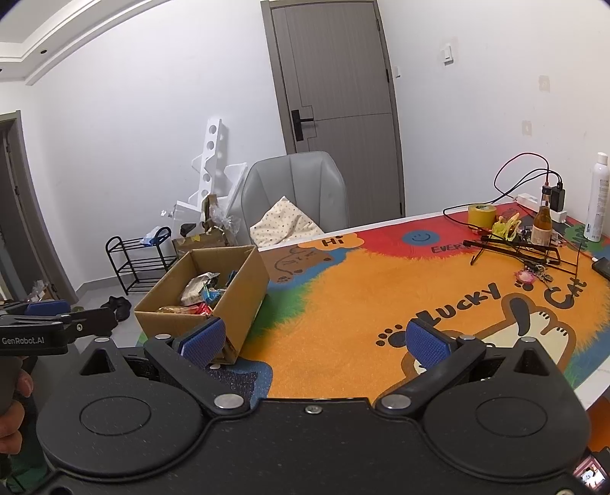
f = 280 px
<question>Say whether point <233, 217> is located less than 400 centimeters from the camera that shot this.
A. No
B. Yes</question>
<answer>B</answer>
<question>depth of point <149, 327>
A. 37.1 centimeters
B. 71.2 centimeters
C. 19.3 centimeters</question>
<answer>A</answer>
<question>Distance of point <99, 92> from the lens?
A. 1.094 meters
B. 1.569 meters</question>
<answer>B</answer>
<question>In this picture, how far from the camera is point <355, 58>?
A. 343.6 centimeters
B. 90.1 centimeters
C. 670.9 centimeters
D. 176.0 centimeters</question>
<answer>D</answer>
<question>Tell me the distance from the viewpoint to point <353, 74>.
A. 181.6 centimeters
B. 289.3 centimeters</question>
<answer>A</answer>
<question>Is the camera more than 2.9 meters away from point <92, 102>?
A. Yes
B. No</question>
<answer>B</answer>
